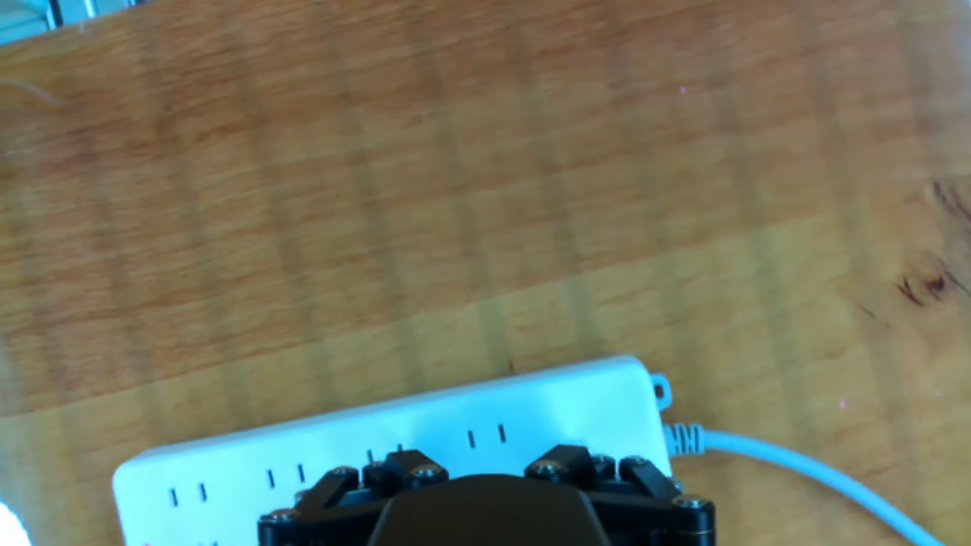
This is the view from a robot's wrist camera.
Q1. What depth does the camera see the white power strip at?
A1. 11.0 inches

